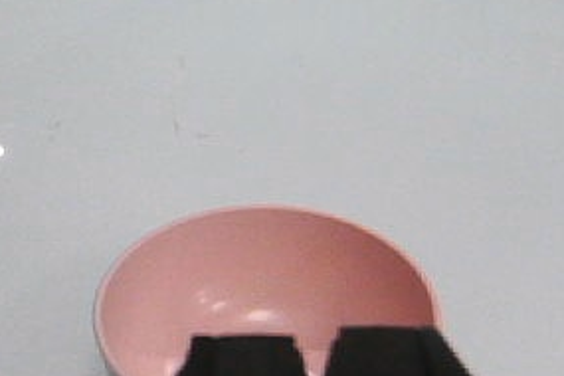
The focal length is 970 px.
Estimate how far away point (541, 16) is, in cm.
80.1
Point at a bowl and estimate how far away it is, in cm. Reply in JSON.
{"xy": [258, 280], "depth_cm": 43.8}
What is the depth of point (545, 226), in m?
0.540
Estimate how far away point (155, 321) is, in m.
0.411
